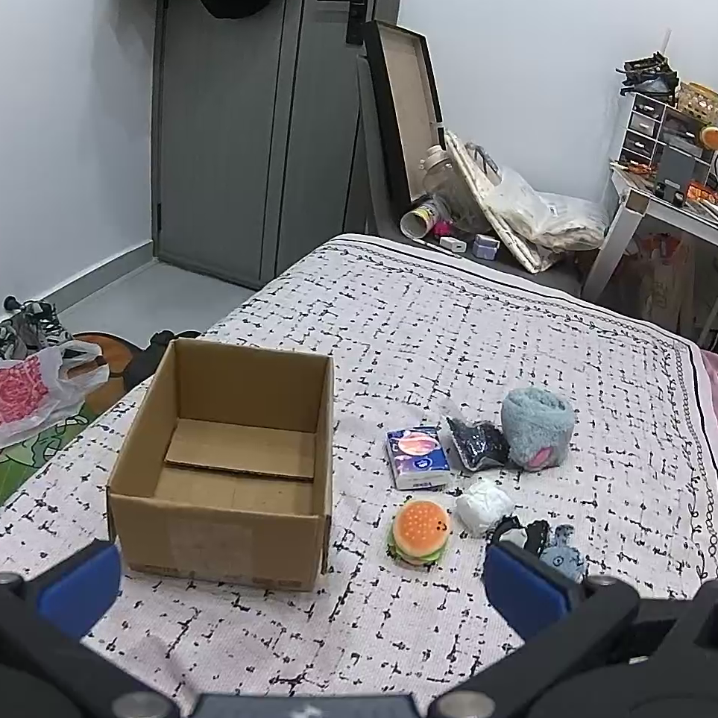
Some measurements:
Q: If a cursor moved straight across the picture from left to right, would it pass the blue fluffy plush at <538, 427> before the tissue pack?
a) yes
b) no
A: b) no
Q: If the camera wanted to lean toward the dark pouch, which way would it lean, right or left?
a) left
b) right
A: b) right
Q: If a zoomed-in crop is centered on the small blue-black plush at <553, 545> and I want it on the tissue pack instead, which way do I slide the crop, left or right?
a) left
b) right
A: a) left
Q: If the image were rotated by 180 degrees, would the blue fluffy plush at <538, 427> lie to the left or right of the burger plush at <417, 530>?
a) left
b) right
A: a) left
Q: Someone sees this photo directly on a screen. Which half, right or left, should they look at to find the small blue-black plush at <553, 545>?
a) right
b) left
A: a) right
